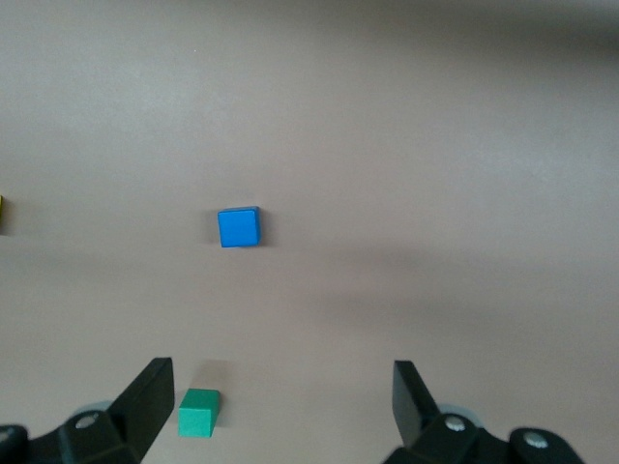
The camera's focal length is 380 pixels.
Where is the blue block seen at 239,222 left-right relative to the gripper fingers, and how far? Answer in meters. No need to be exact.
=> left by 0.08
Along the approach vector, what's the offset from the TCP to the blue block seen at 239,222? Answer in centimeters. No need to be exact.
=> 34
